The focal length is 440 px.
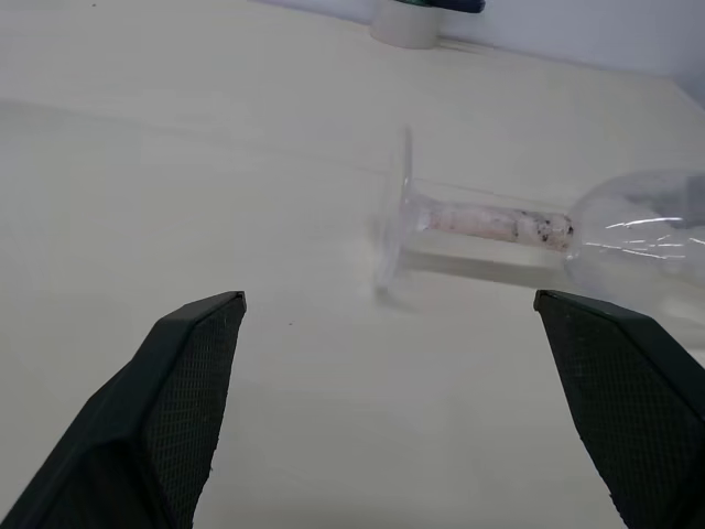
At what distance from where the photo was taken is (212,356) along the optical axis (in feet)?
0.264

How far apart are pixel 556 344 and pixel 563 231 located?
140 millimetres

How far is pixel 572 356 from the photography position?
0.289 feet

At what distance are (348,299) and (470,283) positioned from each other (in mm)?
69

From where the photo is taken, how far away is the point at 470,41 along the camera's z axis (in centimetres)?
59.0

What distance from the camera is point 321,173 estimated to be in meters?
0.296

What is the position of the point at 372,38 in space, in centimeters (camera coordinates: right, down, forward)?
(3.3, -28.4, 54.6)

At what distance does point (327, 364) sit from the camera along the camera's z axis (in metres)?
0.185

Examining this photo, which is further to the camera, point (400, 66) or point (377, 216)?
point (400, 66)

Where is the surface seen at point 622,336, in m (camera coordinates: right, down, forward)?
(0.046, 0.012, 0.072)

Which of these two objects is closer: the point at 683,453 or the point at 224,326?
the point at 683,453

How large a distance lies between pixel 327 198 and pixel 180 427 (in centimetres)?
21.9

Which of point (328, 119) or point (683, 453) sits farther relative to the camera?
point (328, 119)

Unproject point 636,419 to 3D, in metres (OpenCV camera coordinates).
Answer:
(0.046, 0.025, 0.069)

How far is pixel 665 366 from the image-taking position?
65 millimetres

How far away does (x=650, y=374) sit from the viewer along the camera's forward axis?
6.6cm

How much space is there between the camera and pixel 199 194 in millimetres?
257

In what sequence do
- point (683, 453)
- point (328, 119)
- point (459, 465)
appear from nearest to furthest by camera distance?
point (683, 453) → point (459, 465) → point (328, 119)

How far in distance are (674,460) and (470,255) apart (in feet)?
0.636

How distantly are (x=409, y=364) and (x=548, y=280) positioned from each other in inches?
3.93

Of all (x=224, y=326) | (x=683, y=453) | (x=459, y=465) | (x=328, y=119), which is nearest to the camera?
(x=683, y=453)

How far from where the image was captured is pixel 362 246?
245 millimetres
